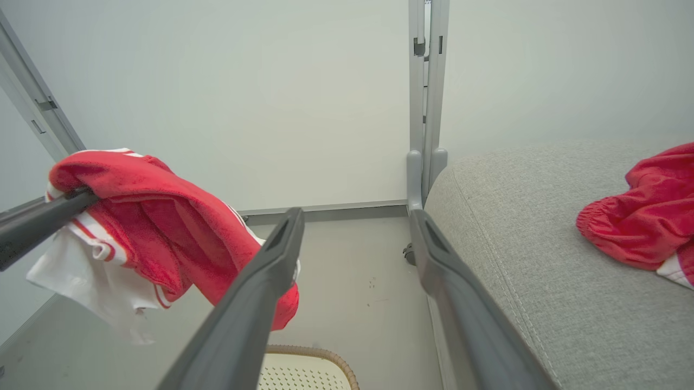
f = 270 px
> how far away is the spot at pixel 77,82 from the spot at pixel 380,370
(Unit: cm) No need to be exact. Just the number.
107
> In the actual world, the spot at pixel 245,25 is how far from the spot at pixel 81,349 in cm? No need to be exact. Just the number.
90
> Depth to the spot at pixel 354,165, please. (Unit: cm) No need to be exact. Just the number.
78
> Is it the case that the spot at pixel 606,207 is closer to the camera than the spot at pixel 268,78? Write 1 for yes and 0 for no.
1
